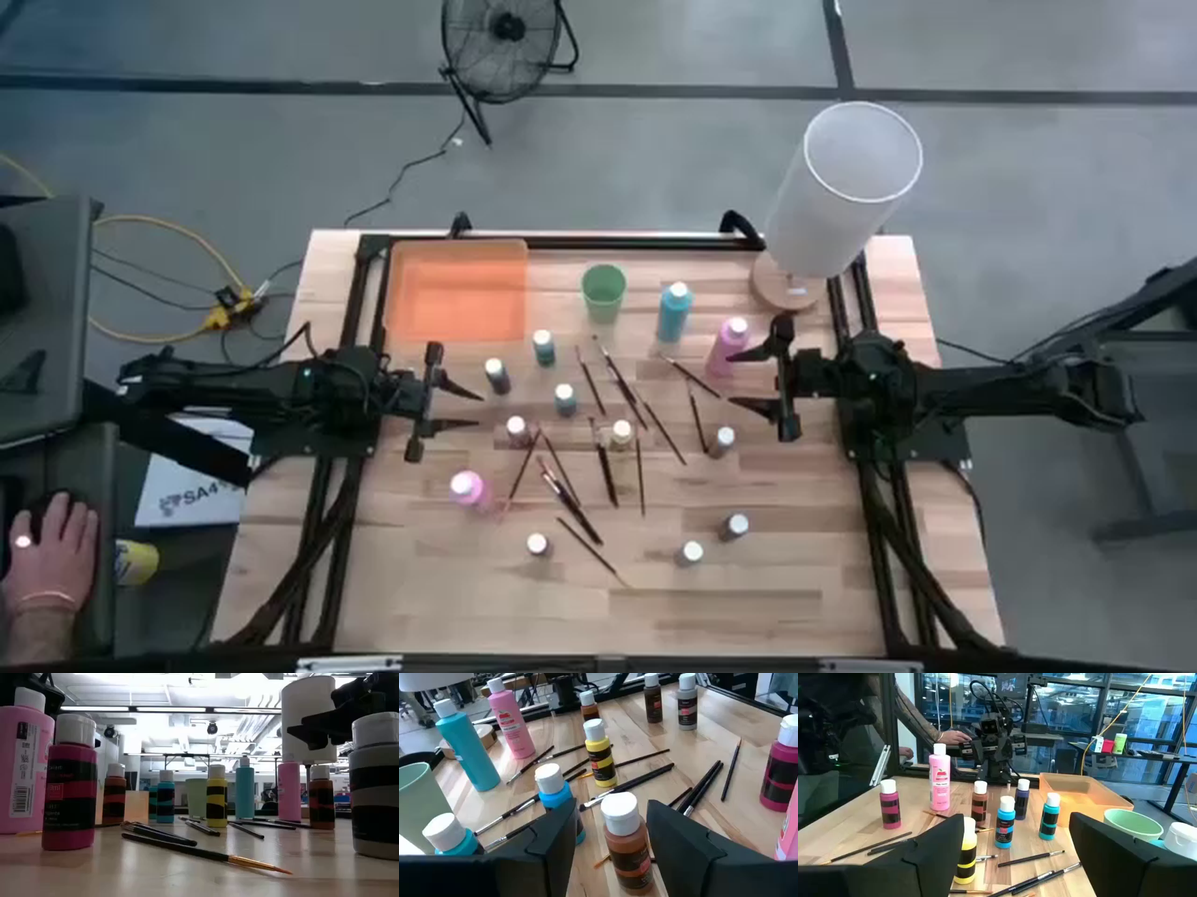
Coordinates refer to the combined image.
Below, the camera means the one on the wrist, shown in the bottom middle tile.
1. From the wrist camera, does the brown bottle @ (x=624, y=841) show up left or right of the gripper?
right
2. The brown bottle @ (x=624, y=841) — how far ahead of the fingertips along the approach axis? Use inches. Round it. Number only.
2
